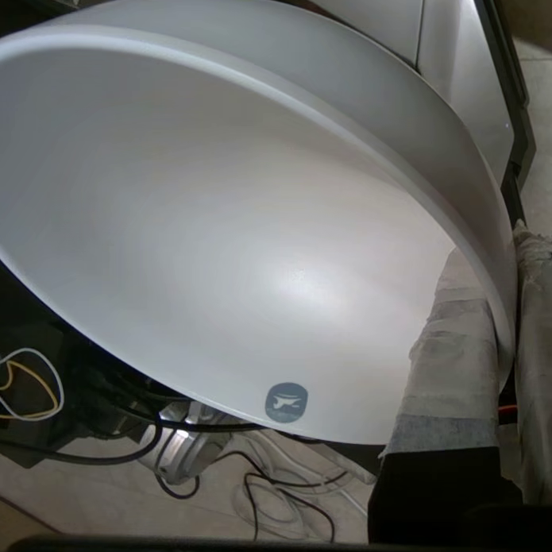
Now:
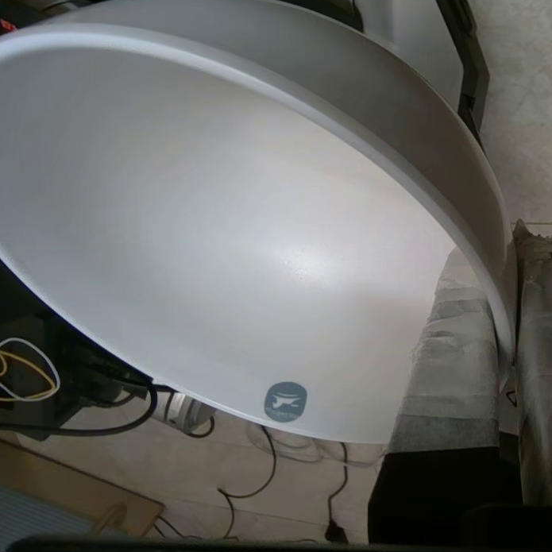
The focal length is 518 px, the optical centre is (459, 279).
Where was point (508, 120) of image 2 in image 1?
[544, 198]
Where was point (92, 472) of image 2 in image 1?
[59, 528]
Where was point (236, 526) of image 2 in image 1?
out of view
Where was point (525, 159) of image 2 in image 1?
out of view
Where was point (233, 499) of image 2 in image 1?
out of view
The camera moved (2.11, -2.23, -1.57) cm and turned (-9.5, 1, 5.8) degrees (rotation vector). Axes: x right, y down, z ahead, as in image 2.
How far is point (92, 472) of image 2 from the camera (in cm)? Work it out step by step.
Match in image 1: (59, 528)
Lens distortion: small
Corrected for the turn = (59, 528) rotated by (9.5, -1, -5.8) degrees = (94, 468)
Parallax in y = 468 - 472 = -4 px, too small to triangulate
Depth by eye ≈ 166.8 cm
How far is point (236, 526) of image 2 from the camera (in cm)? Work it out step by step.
Match in image 1: out of view, so can't triangulate
Depth by eye ≈ 164.0 cm
